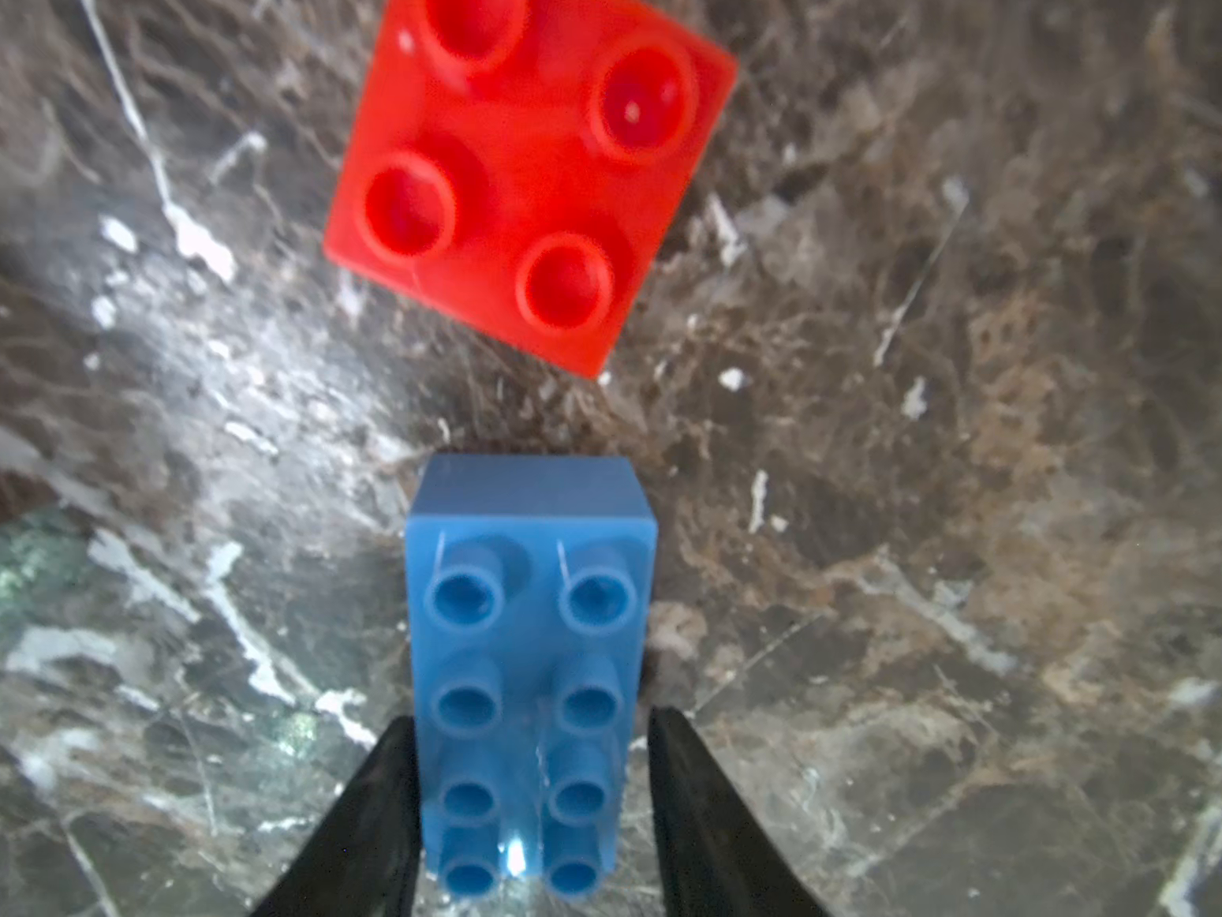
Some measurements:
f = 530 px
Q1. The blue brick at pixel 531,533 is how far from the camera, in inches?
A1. About 2.6 in.

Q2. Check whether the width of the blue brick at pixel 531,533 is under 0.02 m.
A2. No.

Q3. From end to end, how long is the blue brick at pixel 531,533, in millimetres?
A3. About 64 mm.

